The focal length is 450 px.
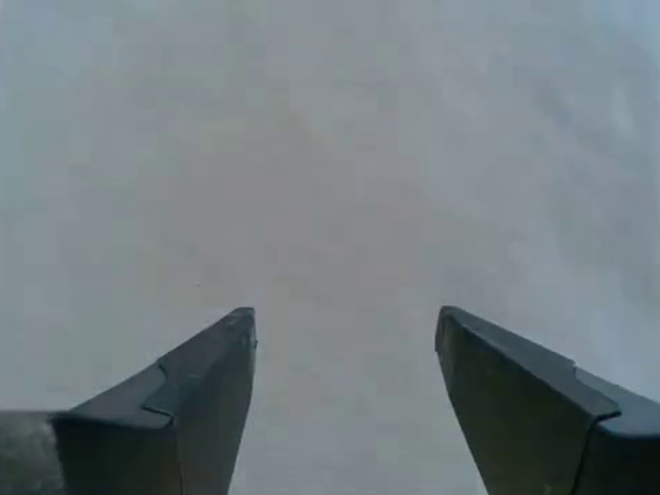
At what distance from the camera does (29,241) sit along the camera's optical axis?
0.219 m

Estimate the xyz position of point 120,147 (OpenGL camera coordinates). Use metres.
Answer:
(-0.109, 0.052, -0.223)

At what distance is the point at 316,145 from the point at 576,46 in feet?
0.415

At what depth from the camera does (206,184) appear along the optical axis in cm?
21.7

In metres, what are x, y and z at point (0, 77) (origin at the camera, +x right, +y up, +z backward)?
(-0.186, 0.096, -0.235)

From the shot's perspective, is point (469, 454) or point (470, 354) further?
point (469, 454)

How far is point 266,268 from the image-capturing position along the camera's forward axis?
20.9 cm

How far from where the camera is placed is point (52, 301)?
214 mm

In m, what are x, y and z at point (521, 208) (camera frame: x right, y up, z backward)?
(0.084, 0.017, -0.204)

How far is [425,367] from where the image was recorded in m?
0.198

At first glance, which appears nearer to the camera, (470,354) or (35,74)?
(470,354)

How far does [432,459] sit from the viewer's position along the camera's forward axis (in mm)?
192

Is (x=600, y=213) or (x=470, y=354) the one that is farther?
(x=600, y=213)

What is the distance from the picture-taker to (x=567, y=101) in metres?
0.209

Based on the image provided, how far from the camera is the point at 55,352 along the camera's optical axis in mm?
210

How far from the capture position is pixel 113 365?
20.7 cm

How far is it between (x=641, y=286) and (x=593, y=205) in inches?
1.52

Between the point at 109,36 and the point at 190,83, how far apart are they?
0.057 metres

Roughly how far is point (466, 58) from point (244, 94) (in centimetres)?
10.8

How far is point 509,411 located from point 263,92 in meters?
0.190
